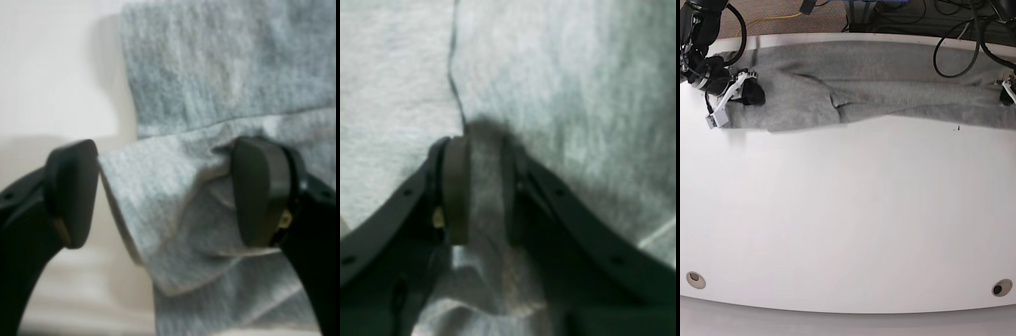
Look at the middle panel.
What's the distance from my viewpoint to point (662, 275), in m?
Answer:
0.055 meters.
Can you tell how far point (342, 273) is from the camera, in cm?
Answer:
4.9 centimeters.
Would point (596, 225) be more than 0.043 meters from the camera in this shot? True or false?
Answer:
True.
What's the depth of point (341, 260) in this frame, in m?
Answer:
0.052 meters.
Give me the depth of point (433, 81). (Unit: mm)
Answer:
123 millimeters.
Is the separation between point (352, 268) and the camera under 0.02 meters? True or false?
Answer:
False.
